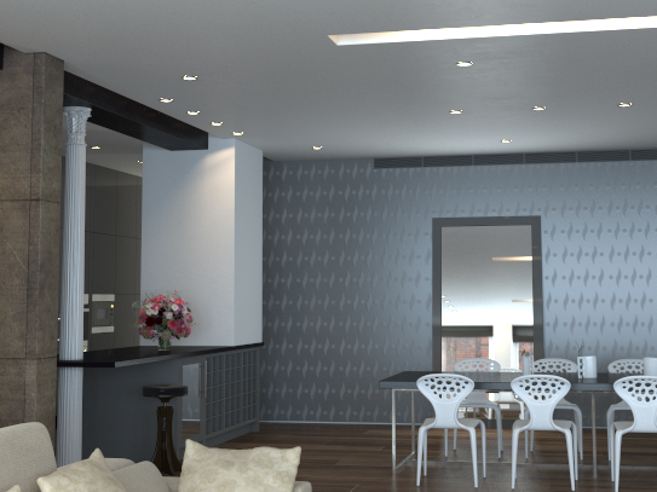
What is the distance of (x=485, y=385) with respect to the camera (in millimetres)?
8489

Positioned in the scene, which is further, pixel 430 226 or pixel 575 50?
pixel 430 226

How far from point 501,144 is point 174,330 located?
12.9 feet

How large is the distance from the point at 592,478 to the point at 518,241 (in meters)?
3.88

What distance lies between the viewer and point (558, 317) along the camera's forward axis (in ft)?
38.3

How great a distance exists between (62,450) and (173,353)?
1335mm

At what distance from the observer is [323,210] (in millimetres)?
12352

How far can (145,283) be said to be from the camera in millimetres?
10872

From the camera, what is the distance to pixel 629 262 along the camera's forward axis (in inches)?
453

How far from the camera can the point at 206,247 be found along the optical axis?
10744 millimetres

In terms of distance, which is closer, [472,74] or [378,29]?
[378,29]

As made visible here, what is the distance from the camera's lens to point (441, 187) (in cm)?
1204

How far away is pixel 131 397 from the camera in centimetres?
941

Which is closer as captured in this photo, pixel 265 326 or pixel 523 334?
pixel 523 334

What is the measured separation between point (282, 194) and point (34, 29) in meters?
6.25

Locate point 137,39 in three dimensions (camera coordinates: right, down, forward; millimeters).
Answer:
(-1184, -1283, 6626)

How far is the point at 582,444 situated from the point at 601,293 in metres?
1.96

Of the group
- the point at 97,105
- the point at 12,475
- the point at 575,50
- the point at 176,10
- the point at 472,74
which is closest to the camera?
the point at 12,475

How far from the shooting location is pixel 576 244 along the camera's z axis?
11.7 metres

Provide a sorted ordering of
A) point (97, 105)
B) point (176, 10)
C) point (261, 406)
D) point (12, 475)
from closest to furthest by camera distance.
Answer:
point (12, 475) < point (176, 10) < point (97, 105) < point (261, 406)

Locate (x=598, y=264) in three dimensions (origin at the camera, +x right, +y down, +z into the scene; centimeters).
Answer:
(293, 20, 1160)

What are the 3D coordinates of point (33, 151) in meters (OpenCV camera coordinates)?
(-1.90, -0.61, 6.95)

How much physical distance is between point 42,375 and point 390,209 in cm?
592
